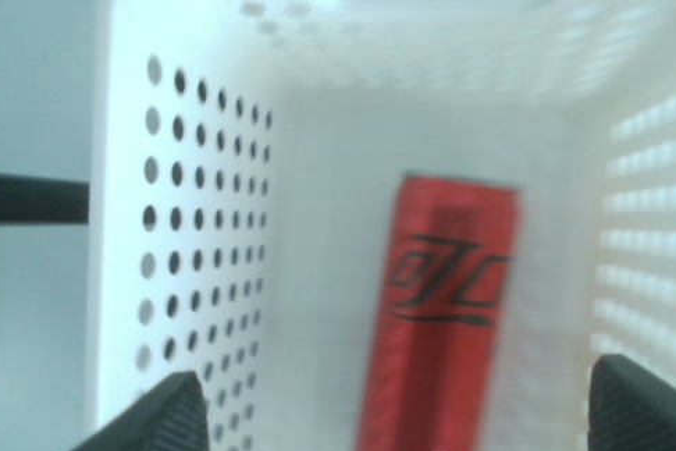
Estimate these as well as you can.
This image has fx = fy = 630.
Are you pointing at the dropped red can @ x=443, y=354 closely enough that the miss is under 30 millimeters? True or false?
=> False
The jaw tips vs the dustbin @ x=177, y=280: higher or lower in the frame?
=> In the frame, the jaw tips appear lower than the dustbin @ x=177, y=280.
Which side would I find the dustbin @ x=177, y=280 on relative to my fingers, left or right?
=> Going by the photo, left.
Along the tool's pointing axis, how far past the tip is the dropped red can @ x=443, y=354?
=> 9.4 centimeters more.
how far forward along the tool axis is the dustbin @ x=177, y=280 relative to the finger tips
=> Around 9.0 centimeters to go.
